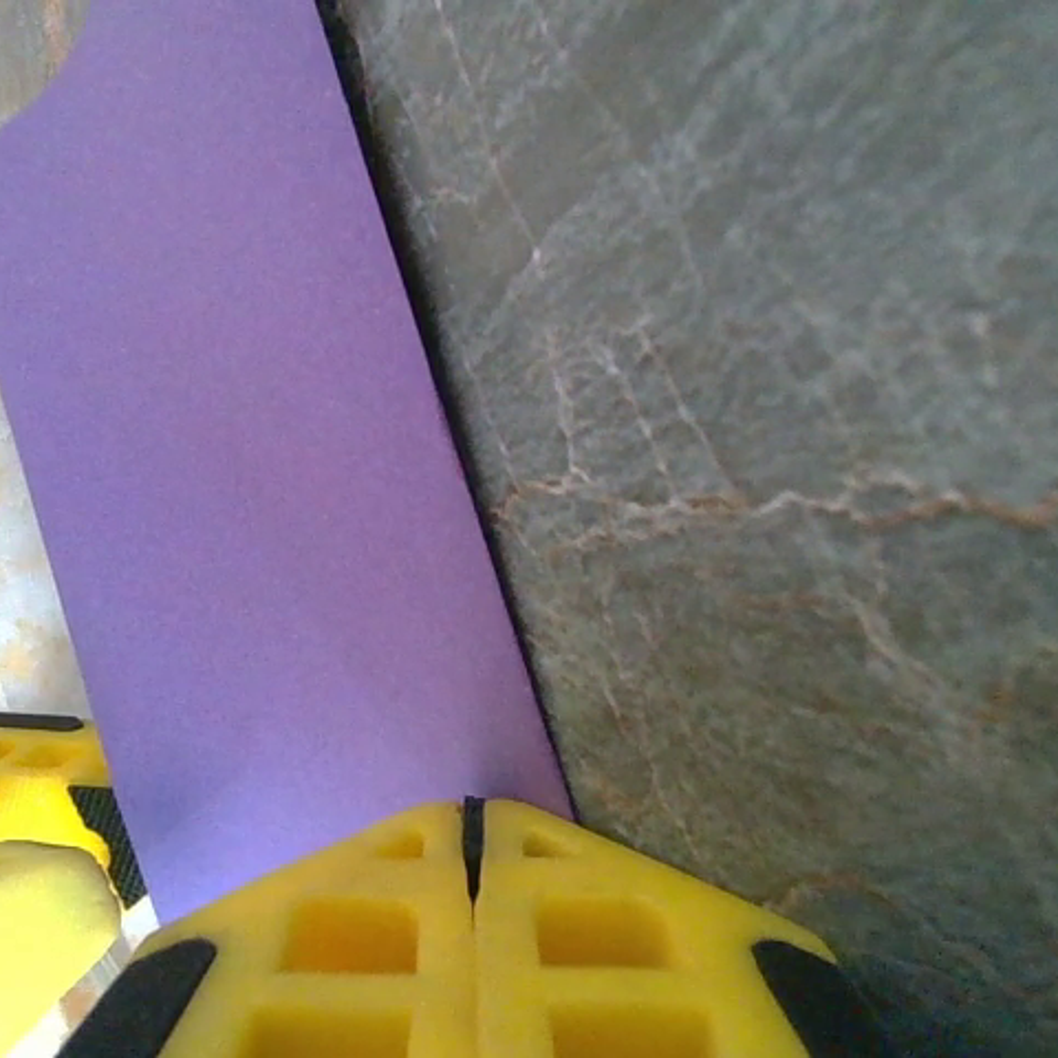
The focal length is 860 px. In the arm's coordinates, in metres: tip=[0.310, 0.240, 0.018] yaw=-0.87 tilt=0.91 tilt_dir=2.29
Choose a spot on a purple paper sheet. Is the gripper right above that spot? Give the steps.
Purple paper sheet: pixel (300, 655)
Where the gripper would land: (507, 833)
Offset right in the picture ≈ -0.026 m
Offset up in the picture ≈ 0.013 m
Picture right, in the arm's axes = (cos(yaw), sin(yaw)) = (cos(-0.87), sin(-0.87)) = (0.645, -0.764)
Picture up, in the arm's axes = (-sin(yaw), cos(yaw)) = (0.764, 0.645)
Move = offset right × picture right + offset up × picture up = -0.026 × (0.645, -0.764) + 0.013 × (0.764, 0.645) = (-0.007, 0.028) m
Goal = tip + move = (0.310, 0.240) + (-0.007, 0.028) = (0.303, 0.268) m
Length of the move = √((-0.007)² + 0.028²) = 0.029 m
Lined up (within 0.02 m)? 0.029 ≥ 0.02, so no
